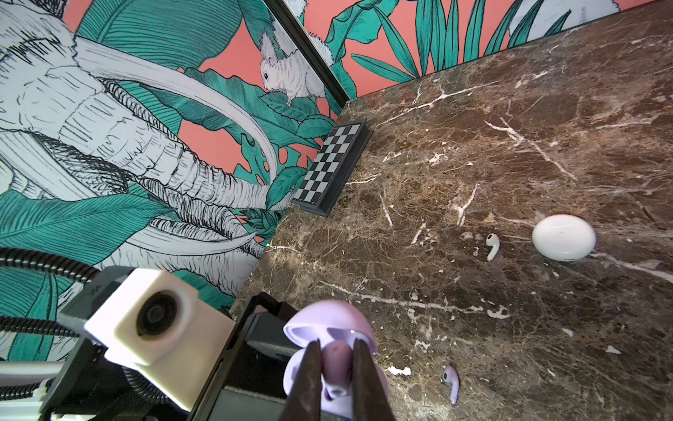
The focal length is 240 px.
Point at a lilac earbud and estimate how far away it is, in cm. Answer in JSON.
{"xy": [449, 378], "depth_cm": 26.4}
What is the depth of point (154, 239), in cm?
54.5
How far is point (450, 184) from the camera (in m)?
0.392
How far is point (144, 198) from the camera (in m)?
0.524
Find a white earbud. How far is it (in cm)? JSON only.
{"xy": [491, 240], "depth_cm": 30.0}
